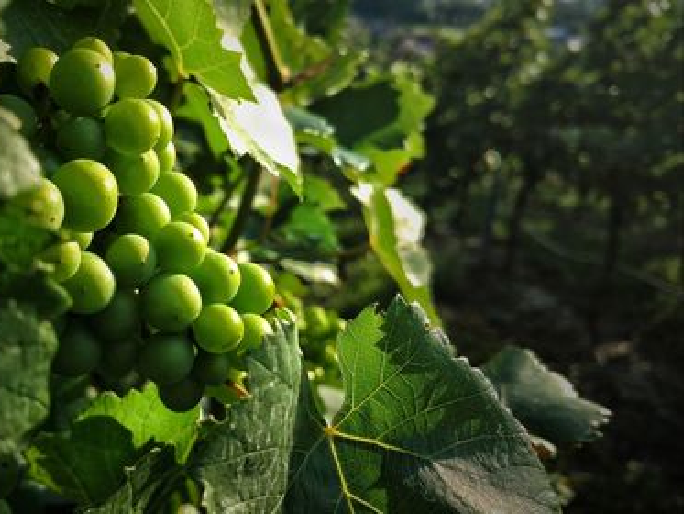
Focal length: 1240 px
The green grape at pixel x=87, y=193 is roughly 17 millimetres across.
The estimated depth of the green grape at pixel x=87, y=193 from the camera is 292 millimetres.
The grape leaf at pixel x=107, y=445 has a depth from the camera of 362 millimetres.
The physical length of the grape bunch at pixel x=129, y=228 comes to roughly 97 millimetres.
